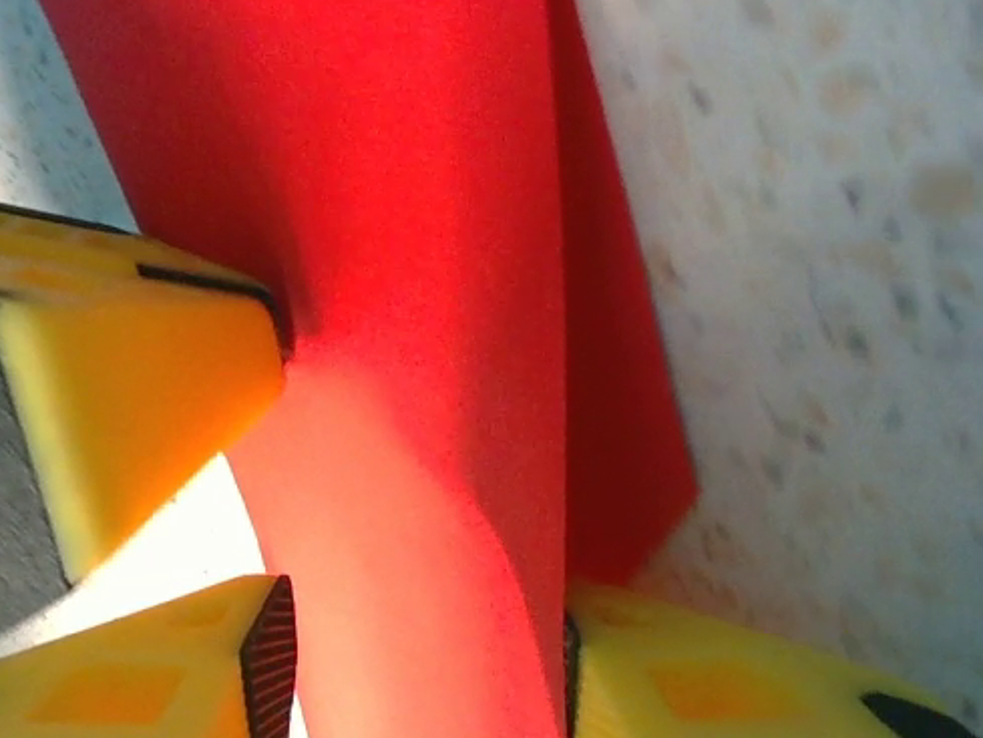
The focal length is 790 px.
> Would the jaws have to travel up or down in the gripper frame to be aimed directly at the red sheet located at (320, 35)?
Up.
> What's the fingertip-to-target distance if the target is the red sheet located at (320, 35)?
Roughly 7.1 cm.
